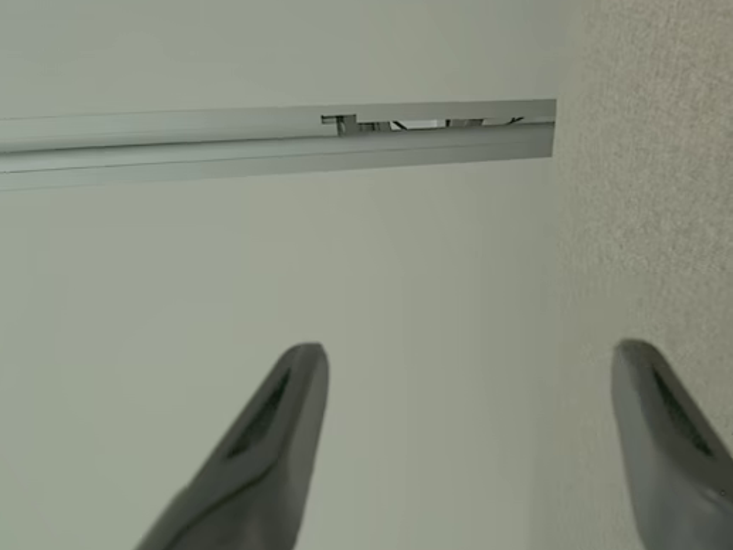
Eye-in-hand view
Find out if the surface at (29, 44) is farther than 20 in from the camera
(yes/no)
yes
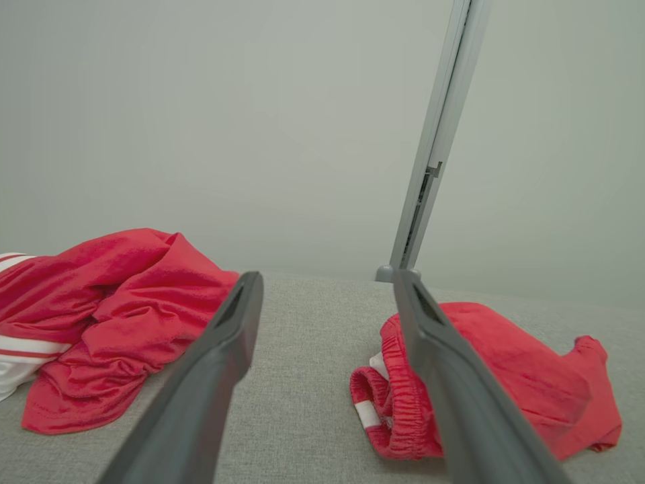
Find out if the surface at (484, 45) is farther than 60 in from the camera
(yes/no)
no
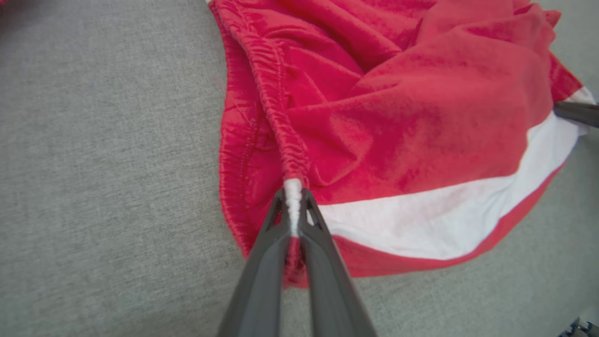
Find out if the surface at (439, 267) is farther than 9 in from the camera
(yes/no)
no
